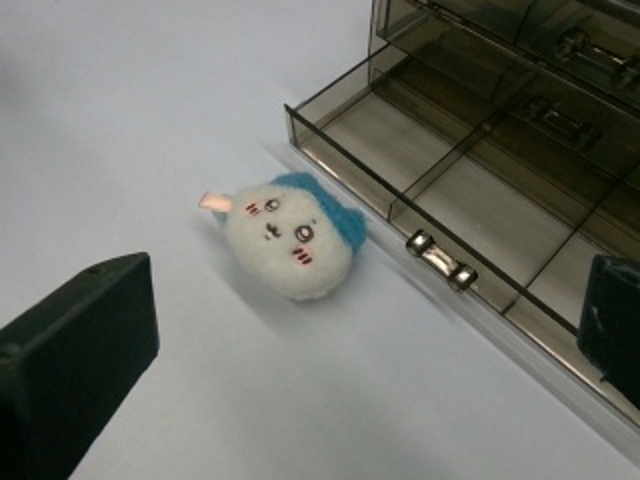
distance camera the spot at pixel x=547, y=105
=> About 0.196 m
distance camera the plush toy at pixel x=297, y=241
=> About 0.186 m
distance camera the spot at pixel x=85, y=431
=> About 0.066 m
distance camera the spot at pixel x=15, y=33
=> About 0.320 m
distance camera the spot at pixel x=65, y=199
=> About 0.244 m
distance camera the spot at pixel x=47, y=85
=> About 0.292 m
